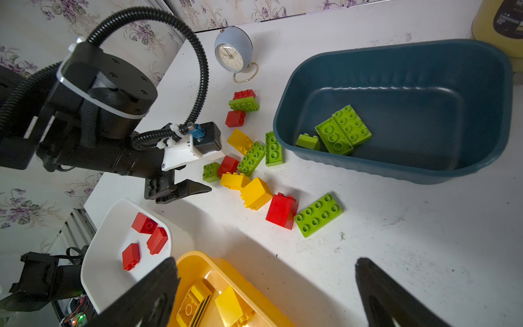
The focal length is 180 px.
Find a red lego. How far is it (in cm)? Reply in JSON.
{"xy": [284, 205], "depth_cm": 26.6}
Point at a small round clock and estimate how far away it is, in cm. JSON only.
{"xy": [233, 44], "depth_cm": 40.0}
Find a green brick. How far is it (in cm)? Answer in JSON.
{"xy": [324, 210], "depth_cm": 25.9}
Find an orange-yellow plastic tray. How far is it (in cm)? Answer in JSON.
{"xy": [197, 266], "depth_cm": 29.3}
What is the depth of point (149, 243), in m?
0.382
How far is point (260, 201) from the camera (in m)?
0.300
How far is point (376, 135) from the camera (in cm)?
27.3
